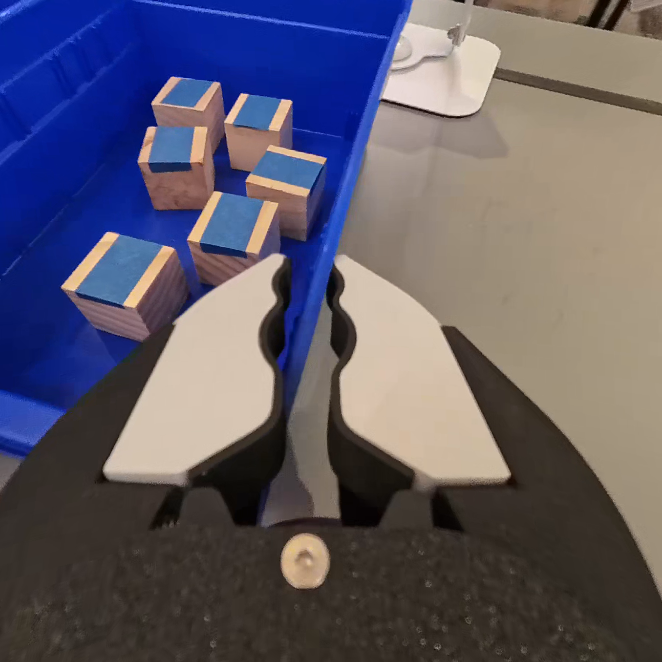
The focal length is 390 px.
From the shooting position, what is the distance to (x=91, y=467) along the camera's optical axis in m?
0.064

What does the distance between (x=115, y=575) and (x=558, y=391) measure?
219mm

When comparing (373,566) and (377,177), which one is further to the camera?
(377,177)

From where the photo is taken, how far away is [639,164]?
0.318m

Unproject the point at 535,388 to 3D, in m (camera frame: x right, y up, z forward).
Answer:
(0.105, -0.027, 0.216)

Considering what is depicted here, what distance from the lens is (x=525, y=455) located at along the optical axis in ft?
0.233

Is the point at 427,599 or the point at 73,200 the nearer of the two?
the point at 427,599

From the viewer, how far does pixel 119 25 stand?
248 millimetres

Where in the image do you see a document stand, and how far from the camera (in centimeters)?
(440,68), 37.4 centimeters

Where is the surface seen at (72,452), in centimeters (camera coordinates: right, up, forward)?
(-4.4, -2.0, 6.6)

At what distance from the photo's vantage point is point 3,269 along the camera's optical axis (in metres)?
0.218

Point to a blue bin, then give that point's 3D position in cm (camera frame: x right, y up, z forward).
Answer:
(336, 87), at (0.3, 18.3, 27.3)

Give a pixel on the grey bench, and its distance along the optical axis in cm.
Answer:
(577, 251), 26.7 cm

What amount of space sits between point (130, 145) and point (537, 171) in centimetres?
31.9

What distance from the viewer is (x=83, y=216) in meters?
0.246

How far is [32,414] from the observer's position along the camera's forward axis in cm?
13.6

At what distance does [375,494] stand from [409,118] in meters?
0.344

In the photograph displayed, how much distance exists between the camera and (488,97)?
14.07 inches

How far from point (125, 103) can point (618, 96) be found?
17.63 inches
